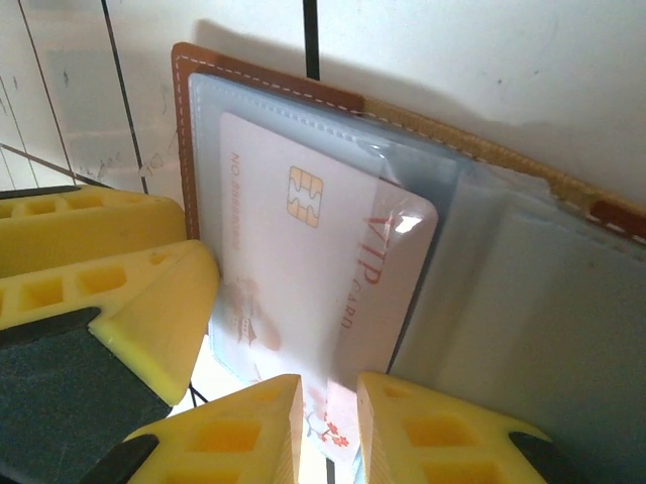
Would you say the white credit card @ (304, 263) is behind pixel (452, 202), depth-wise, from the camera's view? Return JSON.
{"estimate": true}
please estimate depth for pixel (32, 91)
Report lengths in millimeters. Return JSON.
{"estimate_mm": 231}
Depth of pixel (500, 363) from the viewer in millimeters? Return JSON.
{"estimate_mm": 68}
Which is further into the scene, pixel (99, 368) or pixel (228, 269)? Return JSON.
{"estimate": "pixel (228, 269)"}
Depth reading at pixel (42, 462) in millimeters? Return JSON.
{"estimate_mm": 86}
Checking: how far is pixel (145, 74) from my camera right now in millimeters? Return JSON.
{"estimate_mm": 133}
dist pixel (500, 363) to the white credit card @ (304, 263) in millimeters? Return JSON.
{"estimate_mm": 44}
